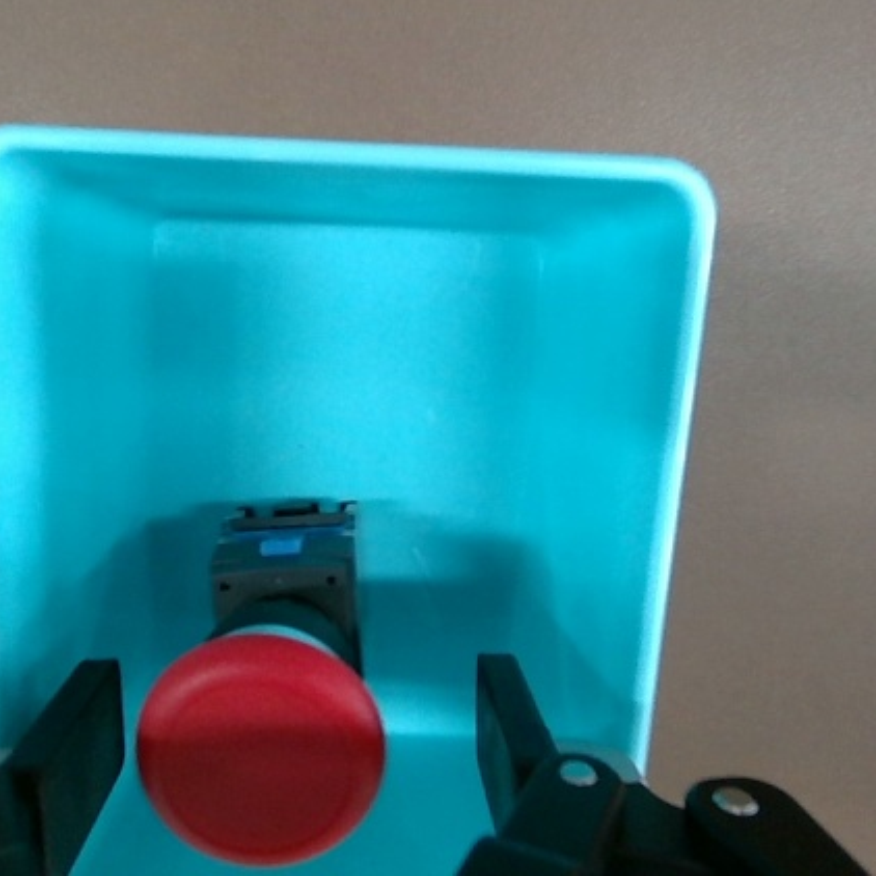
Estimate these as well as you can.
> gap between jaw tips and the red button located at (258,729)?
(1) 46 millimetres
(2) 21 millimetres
(1)
